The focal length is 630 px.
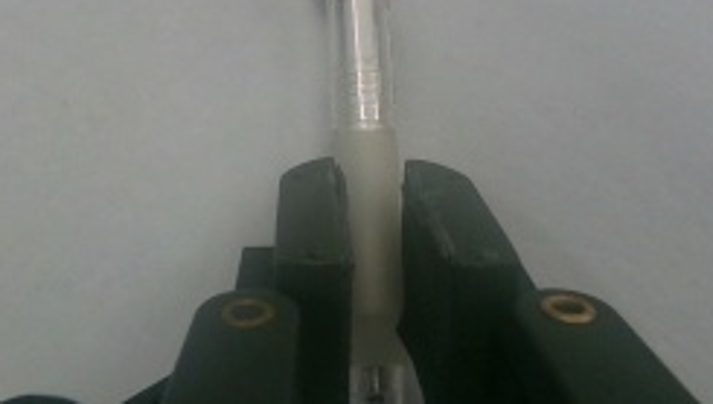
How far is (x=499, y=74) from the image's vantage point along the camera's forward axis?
0.415ft

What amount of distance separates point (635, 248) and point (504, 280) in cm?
5.1

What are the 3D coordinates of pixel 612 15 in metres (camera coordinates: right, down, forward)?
(0.052, -0.038, 0.133)

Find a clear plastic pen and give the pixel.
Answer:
[359, 59]

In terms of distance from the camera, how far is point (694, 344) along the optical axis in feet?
0.371

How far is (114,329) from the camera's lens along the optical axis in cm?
10.5

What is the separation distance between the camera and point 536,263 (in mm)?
115

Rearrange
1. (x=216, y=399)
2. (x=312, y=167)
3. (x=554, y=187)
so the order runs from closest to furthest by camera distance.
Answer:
(x=216, y=399) < (x=312, y=167) < (x=554, y=187)

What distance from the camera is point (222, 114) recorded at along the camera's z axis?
119 millimetres

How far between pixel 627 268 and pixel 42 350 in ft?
0.338

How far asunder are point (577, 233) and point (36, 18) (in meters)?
0.112

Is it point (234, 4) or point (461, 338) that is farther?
point (234, 4)

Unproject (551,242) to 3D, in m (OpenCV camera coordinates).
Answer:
(0.035, 0.007, 0.116)

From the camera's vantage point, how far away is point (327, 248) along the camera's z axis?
0.080 metres

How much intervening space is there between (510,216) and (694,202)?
0.035 metres

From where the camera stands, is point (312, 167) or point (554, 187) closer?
point (312, 167)

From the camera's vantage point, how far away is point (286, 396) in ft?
0.199

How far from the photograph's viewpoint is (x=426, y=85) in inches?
4.90
